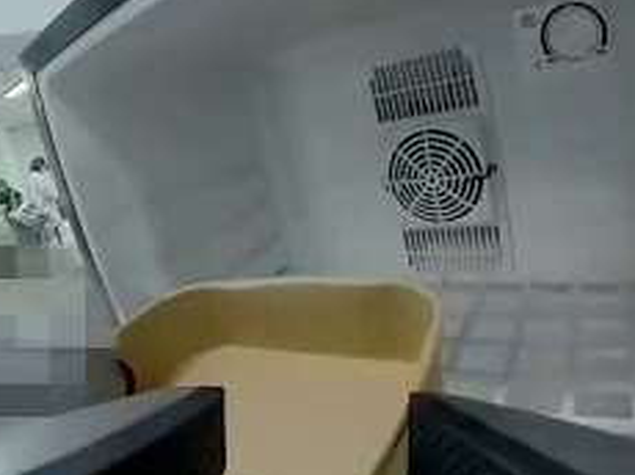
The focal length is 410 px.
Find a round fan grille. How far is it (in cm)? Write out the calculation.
Position in the image: (445, 169)
Edge pixels: (400, 140), (470, 211)
Apparent size = sqrt((470 - 400)^2 + (211 - 140)^2) = 100 px
Physical size: about 8.2 cm
Distance from the camera = focal length * physical size / apparent size = 410 * 8.2 / 100 = 33.6 cm
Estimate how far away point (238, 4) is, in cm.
21.0
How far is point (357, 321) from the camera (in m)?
0.150
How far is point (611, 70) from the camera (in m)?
0.244
